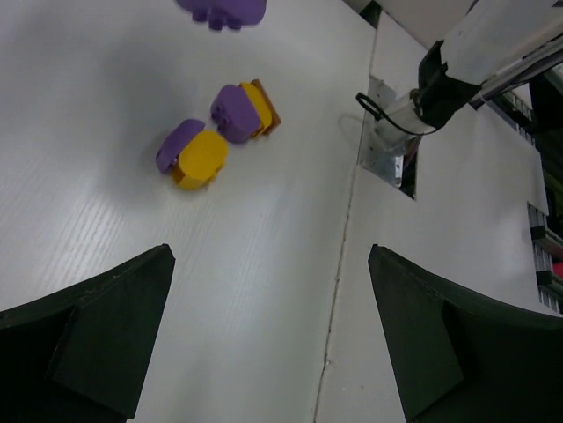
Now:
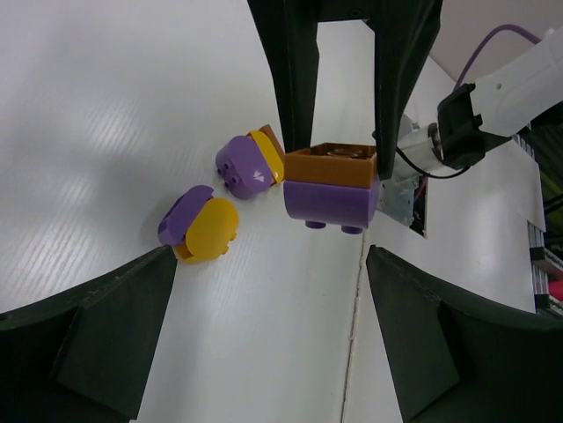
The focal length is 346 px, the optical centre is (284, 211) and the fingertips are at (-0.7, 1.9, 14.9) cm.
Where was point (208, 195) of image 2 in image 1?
[200, 128]
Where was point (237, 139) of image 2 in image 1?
[229, 87]
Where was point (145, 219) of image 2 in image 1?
[145, 147]
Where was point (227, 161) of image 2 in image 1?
[219, 104]
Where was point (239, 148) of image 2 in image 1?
[230, 95]
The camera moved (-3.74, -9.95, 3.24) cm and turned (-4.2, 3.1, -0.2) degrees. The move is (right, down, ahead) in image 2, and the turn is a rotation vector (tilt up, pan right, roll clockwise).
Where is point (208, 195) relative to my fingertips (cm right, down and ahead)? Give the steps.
Same point in image 1: (200, 128)
Lens distortion: small
Without the rotation = (200, 128) rotated by (4.2, -3.1, 0.2) degrees = (178, 99)
Parallax in y = 99 - 195 = -96 px
Pixels from centre = 99 - 211 = -112 px
Depth = (focal length · move down - pixels from centre · move ahead) / parallax = (346 · (-9.95) - (-112) · 3.24) / (-96) = (-3442.7 - (-362.88)) / (-96) = -3079.82 / (-96) = 32.1 cm
Right of the camera = (x - centre x) · depth / focal length = (208 - 284) · 32.1 / 346 = -7.1 cm
Down from the camera = (y - centre y) · depth / focal length = (195 - 211) · 32.1 / 346 = -1.5 cm
Offset = (right, down, depth) - fingertips = (-7.1, -1.5, 32.1) - (-0.7, 1.9, 14.9) = (-6.4, -3.4, 17.2) cm
Between the fingers? no
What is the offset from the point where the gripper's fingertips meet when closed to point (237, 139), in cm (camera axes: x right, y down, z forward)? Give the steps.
Same point in image 1: (229, 87)
Lens distortion: small
Without the rotation = (229, 87) rotated by (4.2, -3.1, 0.2) degrees = (208, 56)
Parallax in y = 56 - 139 = -83 px
Pixels from centre = 56 - 211 = -155 px
Depth = (focal length · move down - pixels from centre · move ahead) / parallax = (346 · (-9.95) - (-155) · 3.24) / (-83) = (-3442.7 - (-502.2)) / (-83) = -2940.5 / (-83) = 35.4 cm
Right of the camera = (x - centre x) · depth / focal length = (237 - 284) · 35.4 / 346 = -4.8 cm
Down from the camera = (y - centre y) · depth / focal length = (139 - 211) · 35.4 / 346 = -7.4 cm
Offset = (right, down, depth) - fingertips = (-4.8, -7.4, 35.4) - (-0.7, 1.9, 14.9) = (-4.1, -9.3, 20.5) cm
Between the fingers? no
